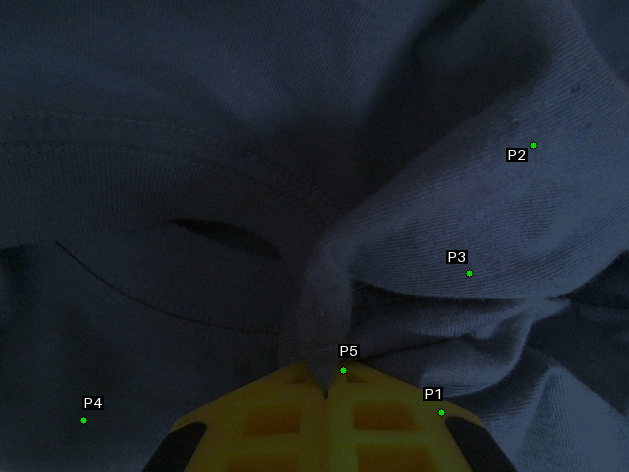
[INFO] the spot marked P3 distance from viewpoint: 0.077m.
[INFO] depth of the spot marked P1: 0.066m.
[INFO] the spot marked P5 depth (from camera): 0.084m.
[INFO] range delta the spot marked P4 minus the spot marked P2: 0.047m.
